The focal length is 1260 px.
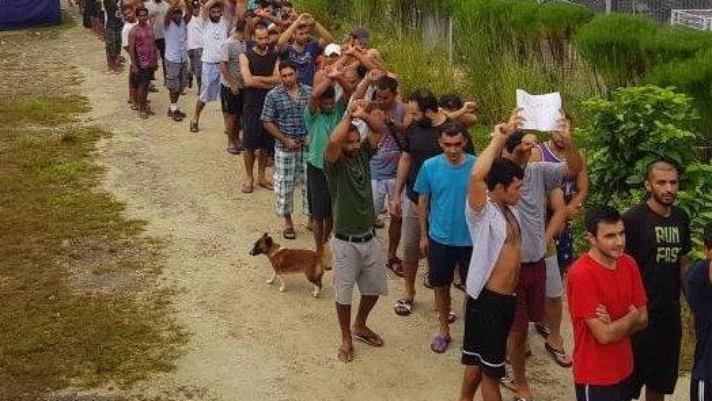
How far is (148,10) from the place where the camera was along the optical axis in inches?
597

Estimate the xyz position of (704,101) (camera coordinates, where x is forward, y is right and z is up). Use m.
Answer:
(10.33, 2.80, 0.80)

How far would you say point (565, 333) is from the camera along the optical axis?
8583mm

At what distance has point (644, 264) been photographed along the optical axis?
6.36 meters

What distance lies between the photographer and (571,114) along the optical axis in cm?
1199

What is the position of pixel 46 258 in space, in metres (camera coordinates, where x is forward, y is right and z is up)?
(10.02, -2.48, -0.47)

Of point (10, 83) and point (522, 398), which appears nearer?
point (522, 398)

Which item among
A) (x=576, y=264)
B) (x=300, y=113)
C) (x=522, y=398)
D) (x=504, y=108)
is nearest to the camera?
(x=576, y=264)

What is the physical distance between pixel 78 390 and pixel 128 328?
3.60 ft

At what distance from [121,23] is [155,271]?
1005 centimetres

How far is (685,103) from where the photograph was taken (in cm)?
849

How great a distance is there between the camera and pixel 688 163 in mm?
8095

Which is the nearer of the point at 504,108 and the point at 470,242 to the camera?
the point at 470,242

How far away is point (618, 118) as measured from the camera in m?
8.31

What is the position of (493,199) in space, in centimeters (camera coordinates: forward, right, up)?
(676, 73, 1)

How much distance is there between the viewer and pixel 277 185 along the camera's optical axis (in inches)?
419

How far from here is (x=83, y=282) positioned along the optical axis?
9468 mm

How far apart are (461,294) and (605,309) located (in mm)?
3529

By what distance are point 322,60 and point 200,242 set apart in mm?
1880

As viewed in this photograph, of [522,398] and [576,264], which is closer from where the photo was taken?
[576,264]

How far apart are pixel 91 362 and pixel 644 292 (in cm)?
360

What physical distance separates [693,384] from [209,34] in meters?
9.00

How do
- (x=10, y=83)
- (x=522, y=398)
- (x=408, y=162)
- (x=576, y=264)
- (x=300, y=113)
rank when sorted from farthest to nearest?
(x=10, y=83) > (x=300, y=113) > (x=408, y=162) > (x=522, y=398) > (x=576, y=264)
